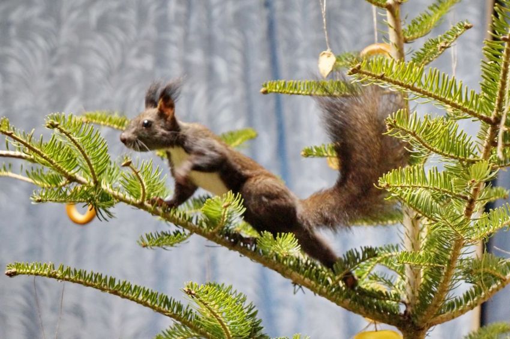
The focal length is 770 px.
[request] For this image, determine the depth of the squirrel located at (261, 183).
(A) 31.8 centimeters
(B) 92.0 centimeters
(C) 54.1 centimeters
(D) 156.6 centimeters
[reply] (B) 92.0 centimeters
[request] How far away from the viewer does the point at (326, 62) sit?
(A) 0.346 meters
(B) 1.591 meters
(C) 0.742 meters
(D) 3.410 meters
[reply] (C) 0.742 meters
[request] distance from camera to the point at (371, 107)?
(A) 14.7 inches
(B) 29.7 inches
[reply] (B) 29.7 inches
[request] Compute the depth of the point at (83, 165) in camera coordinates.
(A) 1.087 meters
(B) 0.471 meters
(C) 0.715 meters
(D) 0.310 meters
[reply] (C) 0.715 meters
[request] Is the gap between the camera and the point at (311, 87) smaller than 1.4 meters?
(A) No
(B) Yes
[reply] (B) Yes
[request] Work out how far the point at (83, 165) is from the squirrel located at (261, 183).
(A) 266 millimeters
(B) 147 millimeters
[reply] (A) 266 millimeters
